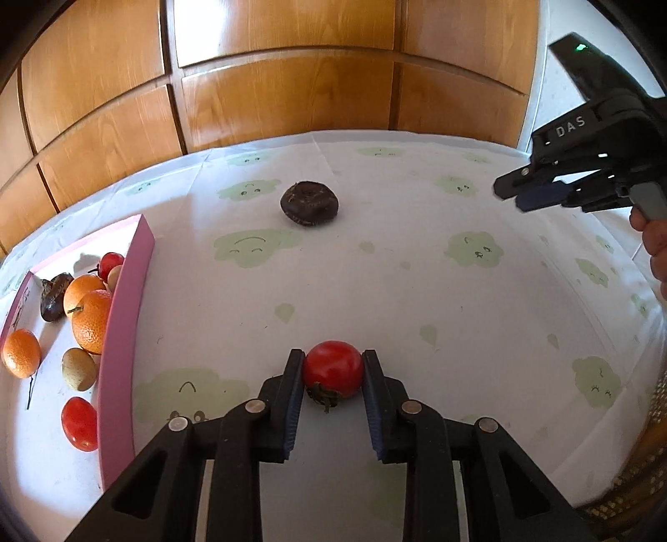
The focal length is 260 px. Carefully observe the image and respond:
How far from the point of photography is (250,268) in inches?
6.63

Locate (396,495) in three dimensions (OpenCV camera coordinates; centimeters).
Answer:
(2.8, 8.7, 8.0)

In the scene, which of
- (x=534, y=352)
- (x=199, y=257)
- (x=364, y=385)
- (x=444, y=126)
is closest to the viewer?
(x=364, y=385)

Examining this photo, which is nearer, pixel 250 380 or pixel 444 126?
pixel 250 380

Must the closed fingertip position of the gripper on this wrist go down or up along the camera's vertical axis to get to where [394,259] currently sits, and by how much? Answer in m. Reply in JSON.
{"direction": "up", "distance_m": 0.057}

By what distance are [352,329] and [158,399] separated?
0.376ft

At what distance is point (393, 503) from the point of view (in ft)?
0.256

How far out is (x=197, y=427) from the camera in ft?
0.222

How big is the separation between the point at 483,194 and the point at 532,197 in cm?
11.0

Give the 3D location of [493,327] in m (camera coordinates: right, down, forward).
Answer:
(0.102, 0.023, 0.138)

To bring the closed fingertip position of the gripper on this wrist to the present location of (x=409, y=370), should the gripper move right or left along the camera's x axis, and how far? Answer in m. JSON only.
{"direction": "right", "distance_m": 0.040}

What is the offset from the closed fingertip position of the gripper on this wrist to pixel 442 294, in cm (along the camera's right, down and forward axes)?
(7.2, -3.2, 2.5)

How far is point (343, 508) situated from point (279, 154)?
36.6 cm

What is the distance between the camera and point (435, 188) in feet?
0.832

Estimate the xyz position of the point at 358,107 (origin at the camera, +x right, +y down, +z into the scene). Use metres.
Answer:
(0.047, -0.326, 0.371)

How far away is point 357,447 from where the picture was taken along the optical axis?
96 millimetres

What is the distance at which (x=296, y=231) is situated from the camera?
0.643ft

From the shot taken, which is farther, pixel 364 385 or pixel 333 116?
pixel 333 116

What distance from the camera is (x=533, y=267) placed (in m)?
0.177

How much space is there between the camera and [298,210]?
189mm

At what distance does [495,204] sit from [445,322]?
0.202 m

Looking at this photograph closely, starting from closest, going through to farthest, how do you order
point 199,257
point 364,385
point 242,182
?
point 364,385 → point 199,257 → point 242,182

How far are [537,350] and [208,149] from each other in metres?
0.519

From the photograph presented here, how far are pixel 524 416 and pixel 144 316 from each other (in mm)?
240

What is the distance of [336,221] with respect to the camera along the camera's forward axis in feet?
0.672

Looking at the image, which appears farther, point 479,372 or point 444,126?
point 444,126

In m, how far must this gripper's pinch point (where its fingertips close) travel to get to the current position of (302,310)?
0.032
